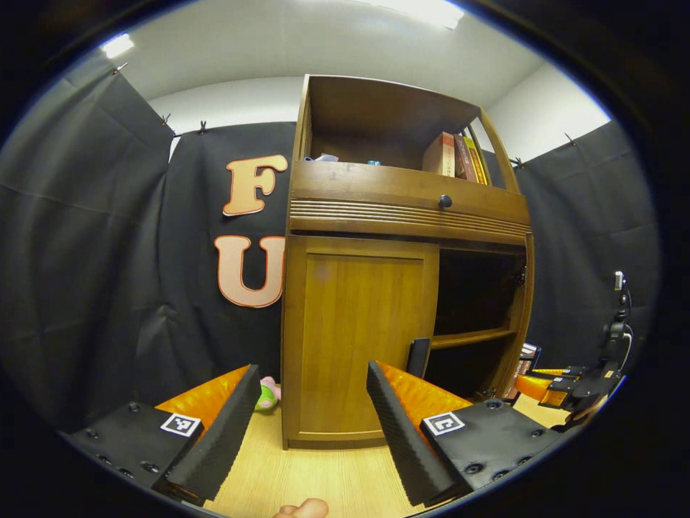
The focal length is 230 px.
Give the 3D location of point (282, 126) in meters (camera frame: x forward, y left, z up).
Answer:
(0.978, 0.299, 0.788)

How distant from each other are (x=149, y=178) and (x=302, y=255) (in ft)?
2.937

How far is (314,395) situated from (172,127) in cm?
166.2

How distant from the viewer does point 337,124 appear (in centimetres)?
77.6

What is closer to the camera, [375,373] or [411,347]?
[375,373]

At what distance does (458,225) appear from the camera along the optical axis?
0.411 meters

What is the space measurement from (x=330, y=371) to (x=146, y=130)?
1259 mm

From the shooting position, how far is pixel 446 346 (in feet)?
1.380

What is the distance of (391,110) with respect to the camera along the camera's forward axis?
0.668 m

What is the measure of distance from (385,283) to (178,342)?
920 millimetres

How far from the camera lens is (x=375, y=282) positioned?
15.64 inches

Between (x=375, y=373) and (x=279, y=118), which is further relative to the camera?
(x=279, y=118)

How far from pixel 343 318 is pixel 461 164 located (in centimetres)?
63.6

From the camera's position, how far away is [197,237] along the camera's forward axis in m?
0.852

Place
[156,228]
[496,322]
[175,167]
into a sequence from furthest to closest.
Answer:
[175,167], [156,228], [496,322]

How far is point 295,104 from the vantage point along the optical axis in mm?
1035

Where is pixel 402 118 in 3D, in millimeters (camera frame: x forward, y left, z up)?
(708, -241, 604)

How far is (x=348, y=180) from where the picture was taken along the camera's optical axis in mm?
400

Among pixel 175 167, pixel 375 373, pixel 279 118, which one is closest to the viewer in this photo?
pixel 375 373

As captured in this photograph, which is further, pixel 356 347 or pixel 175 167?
pixel 175 167

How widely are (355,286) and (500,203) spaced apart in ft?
1.325

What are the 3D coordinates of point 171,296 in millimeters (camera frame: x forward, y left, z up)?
(746, 715, -180)

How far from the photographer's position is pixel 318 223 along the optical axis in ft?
1.240
